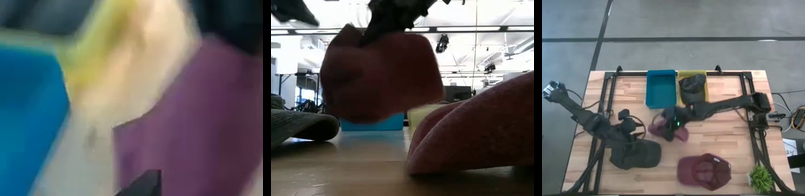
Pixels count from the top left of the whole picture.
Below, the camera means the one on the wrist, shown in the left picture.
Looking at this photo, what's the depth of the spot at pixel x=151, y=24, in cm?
The depth is 46.6 cm.

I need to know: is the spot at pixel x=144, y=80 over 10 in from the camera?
Yes.

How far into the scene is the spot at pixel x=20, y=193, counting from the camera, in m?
It's roughly 0.330 m from the lens.

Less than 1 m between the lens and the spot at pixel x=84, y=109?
Yes.

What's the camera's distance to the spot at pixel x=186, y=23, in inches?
Roughly 18.0 in.

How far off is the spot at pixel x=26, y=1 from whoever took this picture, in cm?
The spot at pixel x=26, y=1 sits about 46.3 cm away.

